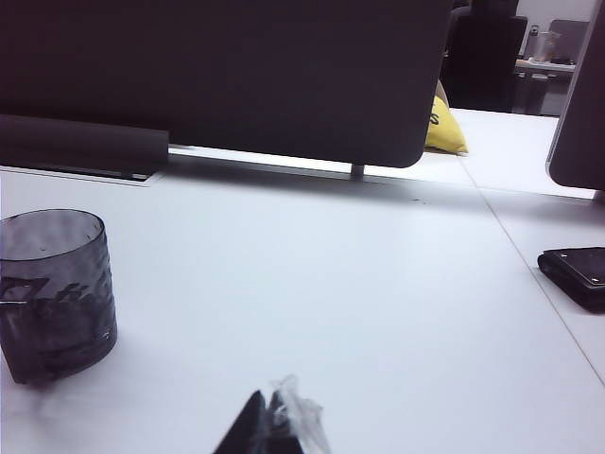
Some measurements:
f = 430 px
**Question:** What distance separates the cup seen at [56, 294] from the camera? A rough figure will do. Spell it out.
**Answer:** eleven inches

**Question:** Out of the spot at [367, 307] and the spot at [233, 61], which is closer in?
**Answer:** the spot at [367, 307]

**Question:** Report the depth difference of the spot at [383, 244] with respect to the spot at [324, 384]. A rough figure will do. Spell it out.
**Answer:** eight inches

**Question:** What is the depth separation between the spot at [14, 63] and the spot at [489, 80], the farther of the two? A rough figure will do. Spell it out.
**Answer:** eighty-four inches

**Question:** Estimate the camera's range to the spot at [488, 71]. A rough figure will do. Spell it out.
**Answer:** one hundred eleven inches

